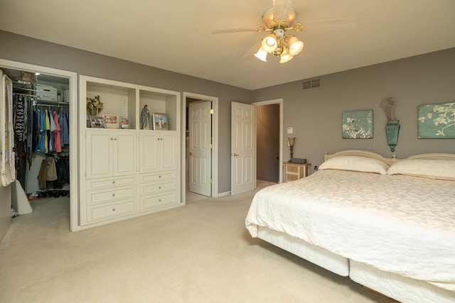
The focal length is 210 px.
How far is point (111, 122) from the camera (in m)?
3.371
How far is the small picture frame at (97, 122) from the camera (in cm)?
326.0
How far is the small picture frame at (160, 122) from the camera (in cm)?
385.7
